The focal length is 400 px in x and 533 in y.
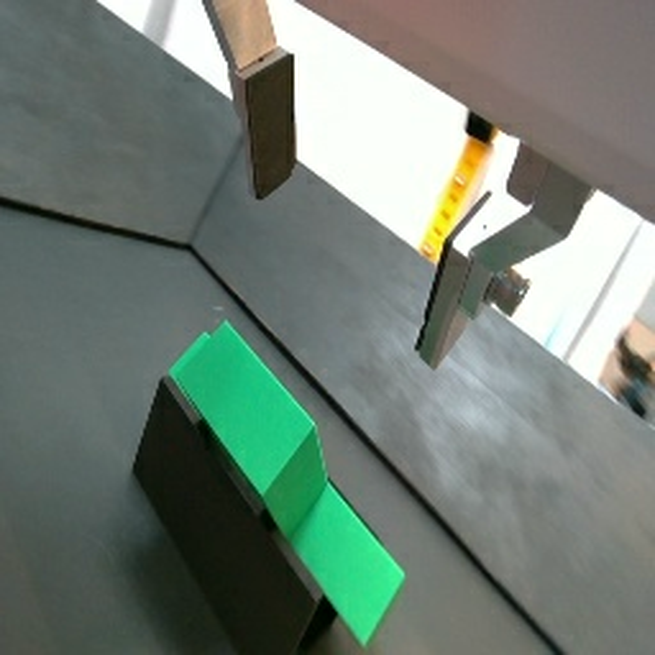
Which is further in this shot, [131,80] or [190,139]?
[190,139]

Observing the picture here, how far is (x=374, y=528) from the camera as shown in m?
0.312

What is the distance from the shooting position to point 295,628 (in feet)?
0.552

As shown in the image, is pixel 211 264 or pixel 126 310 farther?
pixel 211 264

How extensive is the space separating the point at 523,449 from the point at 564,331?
15.6 cm

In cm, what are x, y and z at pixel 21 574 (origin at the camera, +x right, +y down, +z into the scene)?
(-12.1, 7.4, 16.1)

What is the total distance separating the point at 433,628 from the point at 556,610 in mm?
134

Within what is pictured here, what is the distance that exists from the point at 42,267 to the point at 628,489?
53.6cm

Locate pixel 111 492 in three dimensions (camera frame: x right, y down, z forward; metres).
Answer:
(-0.111, 0.065, 0.211)

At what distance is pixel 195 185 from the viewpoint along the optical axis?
1.836 feet

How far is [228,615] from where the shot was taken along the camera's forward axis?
0.188 metres

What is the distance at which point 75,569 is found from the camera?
0.173 m

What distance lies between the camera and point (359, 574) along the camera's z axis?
0.187 meters

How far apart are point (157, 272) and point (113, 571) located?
307 millimetres

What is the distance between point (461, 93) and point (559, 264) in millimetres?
508

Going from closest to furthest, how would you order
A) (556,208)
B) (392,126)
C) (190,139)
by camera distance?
1. (556,208)
2. (190,139)
3. (392,126)

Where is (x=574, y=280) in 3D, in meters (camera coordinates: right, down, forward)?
(0.307, -0.045, 0.478)

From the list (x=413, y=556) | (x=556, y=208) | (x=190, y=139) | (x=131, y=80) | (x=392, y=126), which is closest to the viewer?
(x=556, y=208)

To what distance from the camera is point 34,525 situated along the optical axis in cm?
17.7

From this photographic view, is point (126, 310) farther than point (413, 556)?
Yes

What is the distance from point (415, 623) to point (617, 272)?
386 mm

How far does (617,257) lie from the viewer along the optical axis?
45.6 centimetres

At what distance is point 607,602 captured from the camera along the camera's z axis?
0.325m
